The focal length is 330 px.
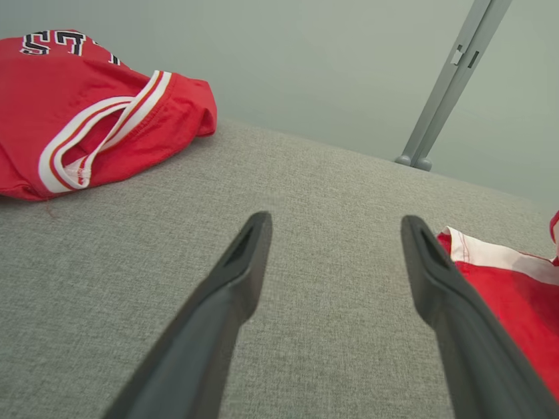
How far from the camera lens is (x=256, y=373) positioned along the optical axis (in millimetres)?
171

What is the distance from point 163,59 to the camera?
1.908 feet

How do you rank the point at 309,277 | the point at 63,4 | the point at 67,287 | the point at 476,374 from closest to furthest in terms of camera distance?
the point at 476,374, the point at 67,287, the point at 309,277, the point at 63,4

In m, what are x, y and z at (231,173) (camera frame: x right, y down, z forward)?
(-0.042, -0.032, 0.300)

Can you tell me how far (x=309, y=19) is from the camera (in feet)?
1.79

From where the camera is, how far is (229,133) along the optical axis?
0.36m

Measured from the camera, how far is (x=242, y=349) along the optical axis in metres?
0.18

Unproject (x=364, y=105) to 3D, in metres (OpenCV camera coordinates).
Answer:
(0.175, -0.213, 0.653)

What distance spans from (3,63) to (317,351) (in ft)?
1.00

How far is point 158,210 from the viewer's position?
0.25 meters

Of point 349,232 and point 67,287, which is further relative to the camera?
point 349,232

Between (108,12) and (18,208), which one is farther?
(108,12)

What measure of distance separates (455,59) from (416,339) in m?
0.60

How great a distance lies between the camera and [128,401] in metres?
0.06

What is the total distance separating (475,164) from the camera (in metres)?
0.72

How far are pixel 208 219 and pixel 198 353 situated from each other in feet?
0.60

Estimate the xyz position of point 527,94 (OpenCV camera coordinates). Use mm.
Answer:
(516, -243, 612)

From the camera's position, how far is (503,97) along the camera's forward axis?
0.62 meters

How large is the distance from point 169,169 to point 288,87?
15.92 inches

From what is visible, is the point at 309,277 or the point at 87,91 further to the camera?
the point at 87,91

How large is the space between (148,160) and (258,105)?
405mm

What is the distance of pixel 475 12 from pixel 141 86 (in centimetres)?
58.8

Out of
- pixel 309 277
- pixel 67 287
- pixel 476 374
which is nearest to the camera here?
pixel 476 374
